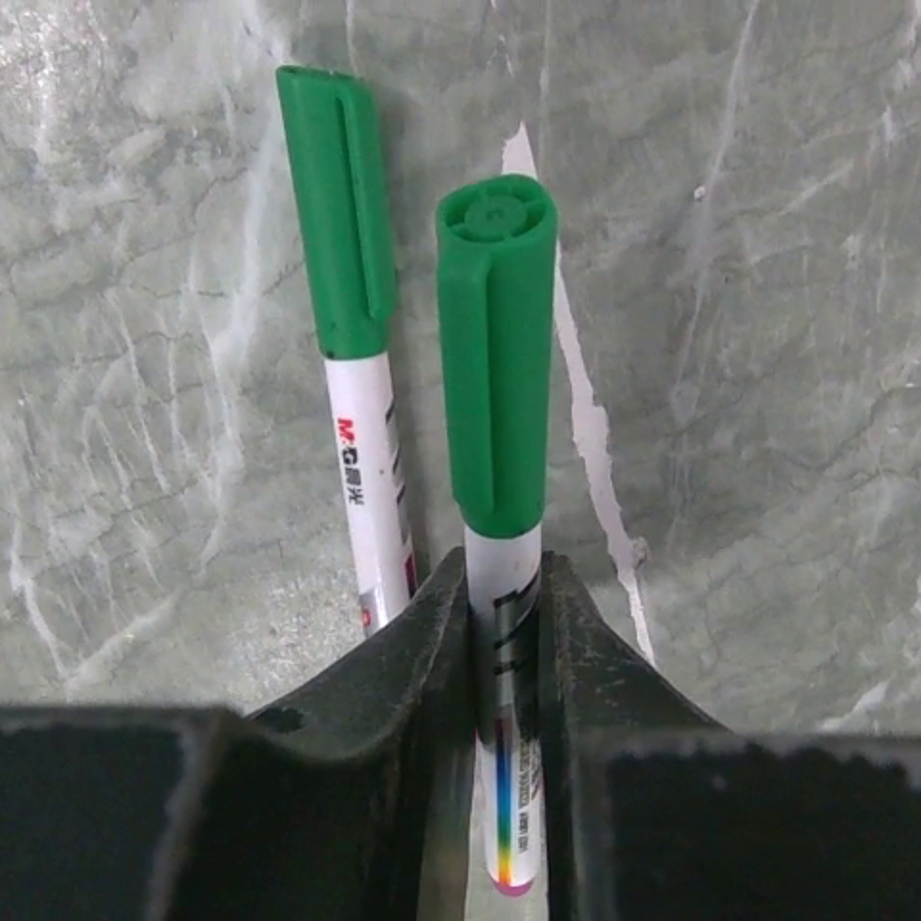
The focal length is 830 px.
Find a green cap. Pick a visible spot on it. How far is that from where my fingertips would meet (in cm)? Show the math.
Where the fingertips would meet: pixel (518, 563), depth ≈ 14.9 cm
Green cap: pixel (495, 215), depth ≈ 9.5 cm
Forward = object depth − fingertip depth = 9.5 − 14.9 = -5.4 cm
Right of the fingertips ≈ 0.0 cm
Down from the fingertips ≈ -4.6 cm
Distance = √(forward² + right² + down²) = √((-5.4)² + 0.0² + (-4.6)²) = 7.1 cm
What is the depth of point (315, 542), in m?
0.150
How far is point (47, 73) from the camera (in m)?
0.121
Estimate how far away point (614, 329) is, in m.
0.137
